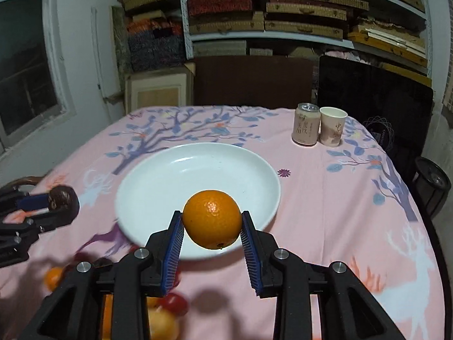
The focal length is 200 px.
closer to viewer the small orange at (212, 216) vs the paper cup:
the small orange
